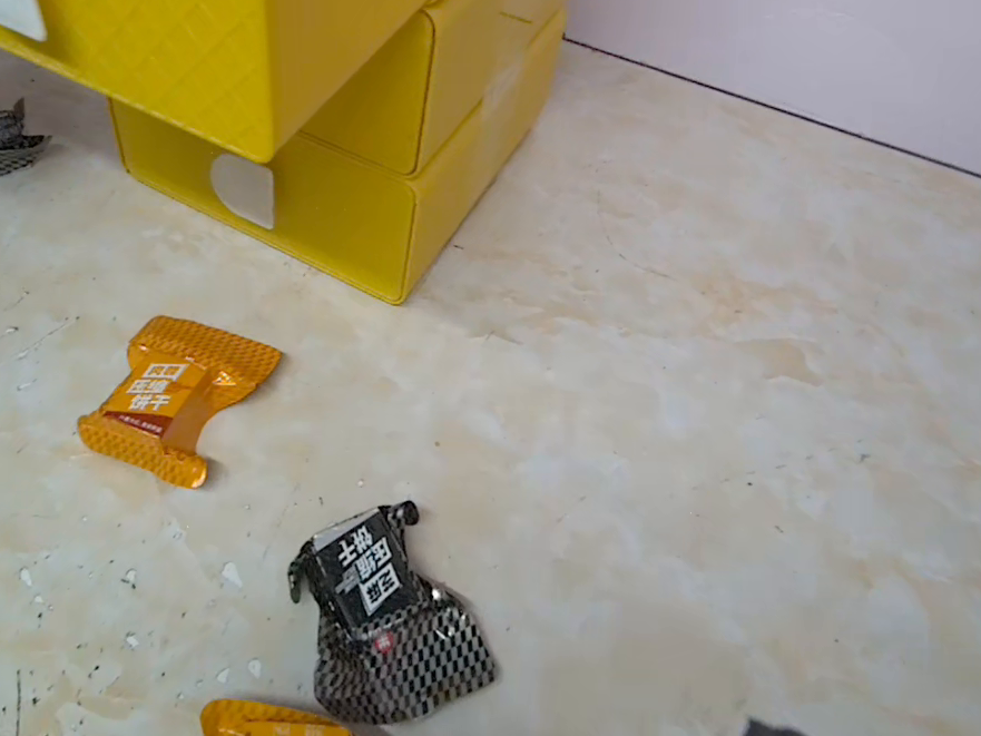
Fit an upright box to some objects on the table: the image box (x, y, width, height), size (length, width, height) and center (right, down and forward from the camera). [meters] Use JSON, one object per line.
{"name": "black snack packet", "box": [288, 501, 210, 223], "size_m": [0.065, 0.061, 0.022], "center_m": [-0.040, 0.087, 0.280]}
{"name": "orange snack packet", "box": [78, 316, 204, 172], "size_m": [0.076, 0.064, 0.022], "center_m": [-0.140, 0.010, 0.321]}

